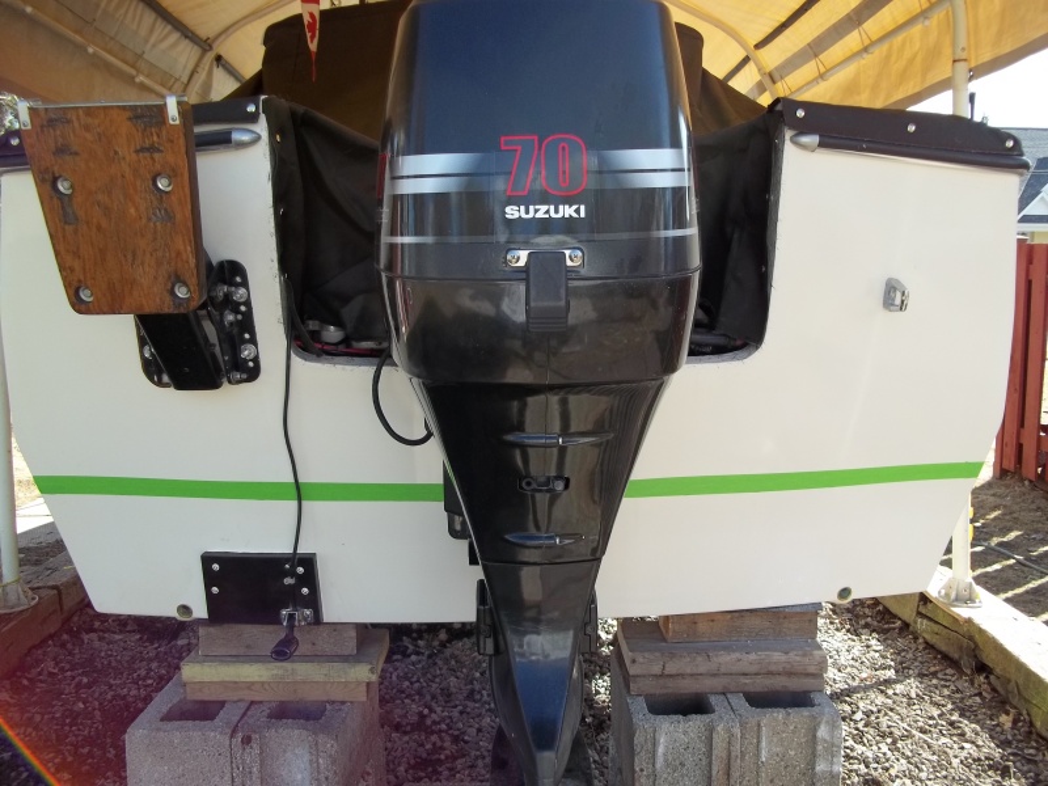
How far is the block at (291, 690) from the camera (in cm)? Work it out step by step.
Edge pixels: (185, 691), (374, 691)
True size ~ 40.5 cm
Size in pixels = 374 - 185 = 189 px
Focal length ~ 970 px
Distance = focal length * true size / size in pixels = 970 * 40.5 / 189 = 207.9 cm
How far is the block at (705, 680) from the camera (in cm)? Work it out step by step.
Edge pixels: (618, 668), (821, 691)
True size ~ 43.8 cm
Size in pixels = sqrt((821 - 618)**2 + (691 - 668)**2) = 204 px
Distance = focal length * true size / size in pixels = 970 * 43.8 / 204 = 208.3 cm
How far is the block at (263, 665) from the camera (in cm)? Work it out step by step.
Edge pixels: (185, 658), (385, 657)
True size ~ 42.8 cm
Size in pixels = sqrt((385 - 185)**2 + (658 - 657)**2) = 200 px
Distance = focal length * true size / size in pixels = 970 * 42.8 / 200 = 207.6 cm
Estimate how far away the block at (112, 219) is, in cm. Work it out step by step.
Edge pixels: (112, 104), (112, 315)
True size ~ 33.7 cm
Size in pixels = 315 - 104 = 211 px
Distance = focal length * true size / size in pixels = 970 * 33.7 / 211 = 154.9 cm
